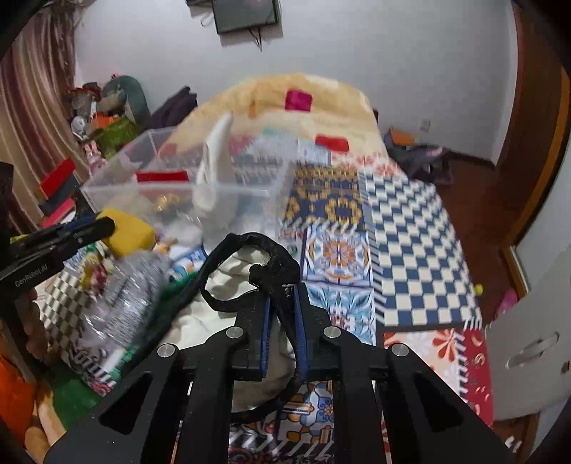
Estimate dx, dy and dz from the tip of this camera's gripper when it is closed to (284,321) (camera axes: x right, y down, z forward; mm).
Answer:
(1, 3, -32)

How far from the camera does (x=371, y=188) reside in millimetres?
271

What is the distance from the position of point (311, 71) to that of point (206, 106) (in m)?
0.90

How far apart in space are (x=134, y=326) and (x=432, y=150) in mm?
1477

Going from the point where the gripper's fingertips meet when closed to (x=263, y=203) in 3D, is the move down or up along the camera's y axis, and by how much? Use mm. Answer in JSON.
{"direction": "up", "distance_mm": 62}

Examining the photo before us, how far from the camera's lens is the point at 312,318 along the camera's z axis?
0.09 meters

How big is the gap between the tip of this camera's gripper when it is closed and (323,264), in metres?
0.08

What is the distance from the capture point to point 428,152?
1026mm

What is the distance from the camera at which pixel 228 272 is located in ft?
0.46

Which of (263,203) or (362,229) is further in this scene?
(362,229)

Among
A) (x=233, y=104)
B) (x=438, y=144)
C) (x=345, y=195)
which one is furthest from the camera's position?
(x=438, y=144)

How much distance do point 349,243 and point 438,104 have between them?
1733 millimetres

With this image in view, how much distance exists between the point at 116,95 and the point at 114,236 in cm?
186.3

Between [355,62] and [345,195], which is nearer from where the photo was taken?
[345,195]

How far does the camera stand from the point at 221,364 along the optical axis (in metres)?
0.06

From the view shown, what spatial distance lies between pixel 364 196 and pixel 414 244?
0.09 meters

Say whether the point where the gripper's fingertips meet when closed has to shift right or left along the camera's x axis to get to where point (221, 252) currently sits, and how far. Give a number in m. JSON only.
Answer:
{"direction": "left", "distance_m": 0.037}

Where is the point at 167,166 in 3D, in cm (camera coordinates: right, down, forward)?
(-20.1, -12.6, 34.8)

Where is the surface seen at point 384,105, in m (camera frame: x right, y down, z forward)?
(0.754, -0.934, 1.242)

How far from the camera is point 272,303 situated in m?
0.10

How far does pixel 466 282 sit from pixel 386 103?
1.55m

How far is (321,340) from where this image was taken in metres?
0.07

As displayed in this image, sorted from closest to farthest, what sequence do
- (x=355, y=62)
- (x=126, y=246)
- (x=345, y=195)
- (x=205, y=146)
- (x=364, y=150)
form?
(x=126, y=246), (x=205, y=146), (x=345, y=195), (x=364, y=150), (x=355, y=62)

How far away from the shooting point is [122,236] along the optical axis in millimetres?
165

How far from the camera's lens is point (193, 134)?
299mm

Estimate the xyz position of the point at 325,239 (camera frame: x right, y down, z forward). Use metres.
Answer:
(0.046, 0.003, 0.218)
